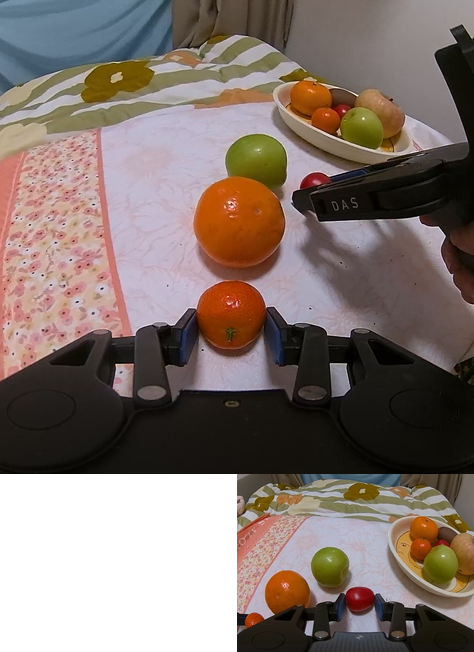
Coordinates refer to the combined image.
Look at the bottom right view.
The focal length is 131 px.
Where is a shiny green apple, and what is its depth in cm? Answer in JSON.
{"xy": [330, 567], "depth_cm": 15.1}
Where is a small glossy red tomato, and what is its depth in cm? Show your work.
Pixel: (360, 601)
Endpoints: (360, 586), (360, 611)
Apparent size = 611 − 586 = 25 px
Actual size ≈ 3.0 cm
Depth = focal length × actual size ÷ apparent size = 131 × 3.0 ÷ 25 = 15.7 cm
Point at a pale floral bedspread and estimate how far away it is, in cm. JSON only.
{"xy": [374, 542], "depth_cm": 24.1}
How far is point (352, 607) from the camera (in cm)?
14.7
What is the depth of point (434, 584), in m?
0.173
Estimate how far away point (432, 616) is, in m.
0.074
